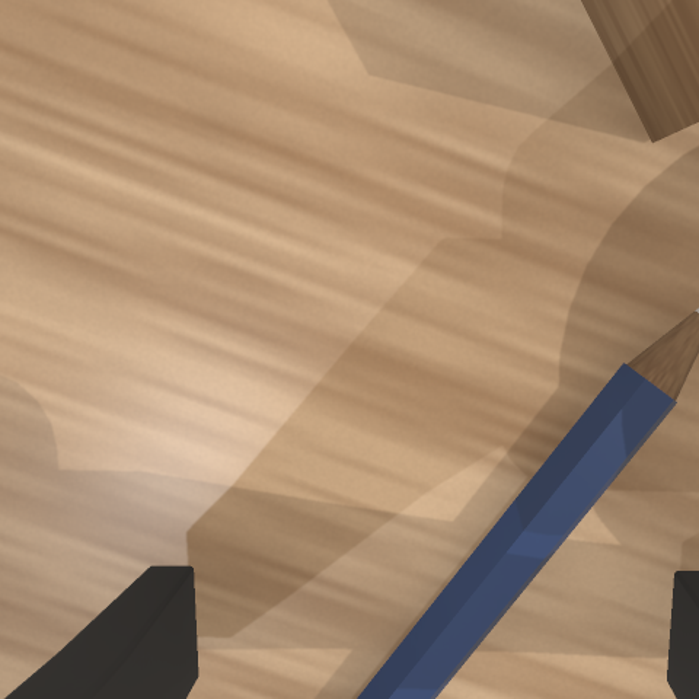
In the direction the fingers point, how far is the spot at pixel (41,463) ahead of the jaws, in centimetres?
Approx. 0.8 centimetres.
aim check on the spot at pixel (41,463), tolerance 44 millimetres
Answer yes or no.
No.
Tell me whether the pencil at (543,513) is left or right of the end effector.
Right.
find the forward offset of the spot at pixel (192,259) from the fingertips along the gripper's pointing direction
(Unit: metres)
Approx. 0.007 metres.
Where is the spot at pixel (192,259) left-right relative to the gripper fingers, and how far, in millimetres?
Left: 37 millimetres.
